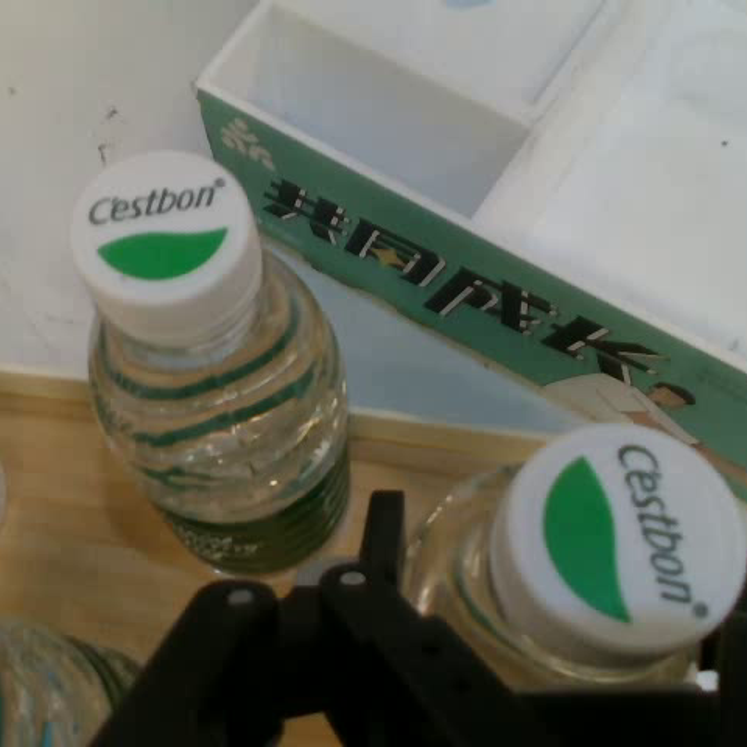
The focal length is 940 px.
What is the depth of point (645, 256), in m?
0.365
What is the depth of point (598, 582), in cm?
12.2
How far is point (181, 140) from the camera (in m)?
0.400
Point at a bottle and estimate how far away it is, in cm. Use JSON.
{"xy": [217, 372], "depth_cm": 17.9}
